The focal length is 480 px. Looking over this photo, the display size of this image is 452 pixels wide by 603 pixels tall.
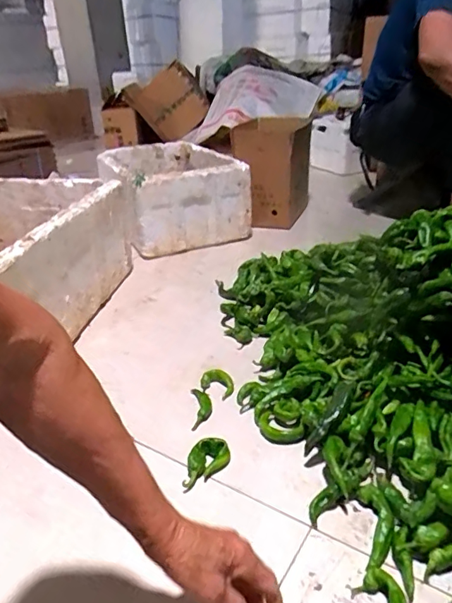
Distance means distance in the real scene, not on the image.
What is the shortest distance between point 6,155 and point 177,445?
1.810 meters

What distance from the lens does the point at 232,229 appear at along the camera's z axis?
142.0 cm

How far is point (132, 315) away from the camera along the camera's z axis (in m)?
1.058

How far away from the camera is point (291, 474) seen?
65.0 cm

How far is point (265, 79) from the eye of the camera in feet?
8.045

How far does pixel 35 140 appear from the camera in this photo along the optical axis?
6.905ft

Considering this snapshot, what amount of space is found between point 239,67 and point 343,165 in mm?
989

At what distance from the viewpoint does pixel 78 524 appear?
1.968ft

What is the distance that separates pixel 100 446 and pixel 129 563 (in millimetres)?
240

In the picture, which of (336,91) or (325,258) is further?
(336,91)

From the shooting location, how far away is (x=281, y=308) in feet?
3.194

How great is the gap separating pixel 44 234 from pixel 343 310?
54.6cm

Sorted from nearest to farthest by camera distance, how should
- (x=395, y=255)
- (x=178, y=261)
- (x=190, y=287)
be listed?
(x=395, y=255), (x=190, y=287), (x=178, y=261)

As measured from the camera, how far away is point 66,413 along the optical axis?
1.245 ft

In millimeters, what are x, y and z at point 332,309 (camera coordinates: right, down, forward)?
(190, 14, 855)

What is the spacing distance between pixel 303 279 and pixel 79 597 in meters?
0.616

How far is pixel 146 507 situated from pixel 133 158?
4.626ft

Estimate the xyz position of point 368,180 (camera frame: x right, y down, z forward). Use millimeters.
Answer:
(521, -443, 1748)

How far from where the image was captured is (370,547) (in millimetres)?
548

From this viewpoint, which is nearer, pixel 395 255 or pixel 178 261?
pixel 395 255

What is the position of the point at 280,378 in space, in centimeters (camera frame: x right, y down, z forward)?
(9.3, 13.1, 81.5)

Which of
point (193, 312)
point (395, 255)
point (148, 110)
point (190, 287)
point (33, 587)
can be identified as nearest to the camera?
point (33, 587)

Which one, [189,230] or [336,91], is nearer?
[189,230]
